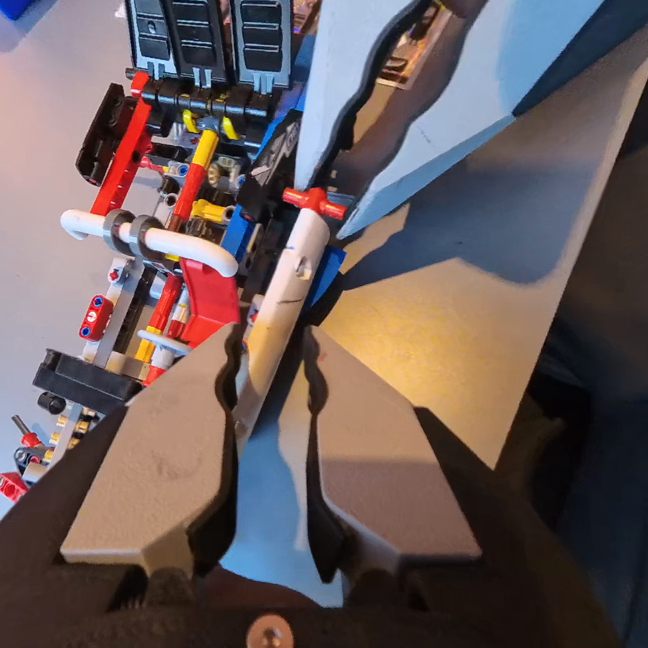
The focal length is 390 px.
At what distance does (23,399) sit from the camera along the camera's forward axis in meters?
0.198

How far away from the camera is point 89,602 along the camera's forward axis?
0.049 m

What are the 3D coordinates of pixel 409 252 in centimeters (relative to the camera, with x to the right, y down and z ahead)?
(3.8, -3.1, 19.8)

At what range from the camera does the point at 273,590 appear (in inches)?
6.05

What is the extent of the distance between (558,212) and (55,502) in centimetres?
21.5

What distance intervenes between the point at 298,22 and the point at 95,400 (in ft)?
0.770

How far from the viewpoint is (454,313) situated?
0.187 metres

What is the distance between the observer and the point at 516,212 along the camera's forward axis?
19.7cm

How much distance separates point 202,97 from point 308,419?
0.144m

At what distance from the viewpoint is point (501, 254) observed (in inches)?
7.57

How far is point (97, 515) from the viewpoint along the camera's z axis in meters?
0.061

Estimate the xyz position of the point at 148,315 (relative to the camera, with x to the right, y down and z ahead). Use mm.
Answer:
(-94, -3, 201)

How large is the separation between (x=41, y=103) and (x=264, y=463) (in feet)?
0.905

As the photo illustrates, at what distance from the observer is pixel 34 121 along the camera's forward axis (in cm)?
25.3

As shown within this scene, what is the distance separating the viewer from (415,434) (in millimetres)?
87

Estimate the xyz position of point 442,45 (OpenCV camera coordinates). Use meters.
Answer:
(0.057, -0.138, 0.227)
